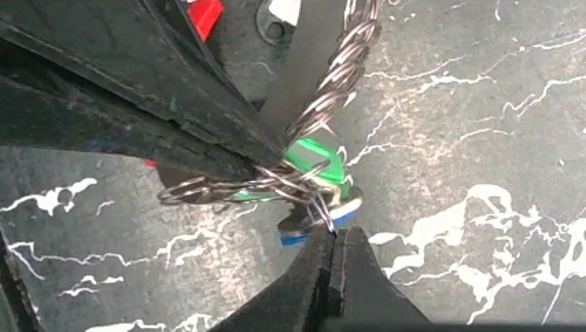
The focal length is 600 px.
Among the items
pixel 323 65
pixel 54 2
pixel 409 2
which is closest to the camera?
pixel 54 2

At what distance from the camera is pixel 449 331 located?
0.03m

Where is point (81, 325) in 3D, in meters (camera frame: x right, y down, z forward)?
(-0.092, 0.070, 0.273)

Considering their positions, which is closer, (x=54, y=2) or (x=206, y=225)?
(x=54, y=2)

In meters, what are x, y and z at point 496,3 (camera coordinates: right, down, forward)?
(0.088, -0.071, 0.250)

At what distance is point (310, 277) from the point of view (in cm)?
10.4

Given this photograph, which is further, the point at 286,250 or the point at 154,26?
the point at 286,250

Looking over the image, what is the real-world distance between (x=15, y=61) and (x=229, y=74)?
15.9cm

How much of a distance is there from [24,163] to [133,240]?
0.06 meters

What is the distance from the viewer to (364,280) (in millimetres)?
102

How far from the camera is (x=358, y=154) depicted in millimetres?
260

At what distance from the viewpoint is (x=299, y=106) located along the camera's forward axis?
6.49 inches

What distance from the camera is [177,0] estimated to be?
0.15m

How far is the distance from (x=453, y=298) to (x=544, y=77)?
0.355 ft

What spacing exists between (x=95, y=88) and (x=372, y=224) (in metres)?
0.17

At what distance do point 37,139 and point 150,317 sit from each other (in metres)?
0.18

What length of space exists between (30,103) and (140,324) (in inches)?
7.46

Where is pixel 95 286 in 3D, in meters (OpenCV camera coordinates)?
(-0.085, 0.052, 0.271)

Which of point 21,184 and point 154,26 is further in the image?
point 21,184

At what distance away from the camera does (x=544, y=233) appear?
262mm

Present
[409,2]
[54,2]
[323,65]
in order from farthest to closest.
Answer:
[409,2] → [323,65] → [54,2]

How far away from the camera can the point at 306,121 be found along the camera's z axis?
6.45 inches

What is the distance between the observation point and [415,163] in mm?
260
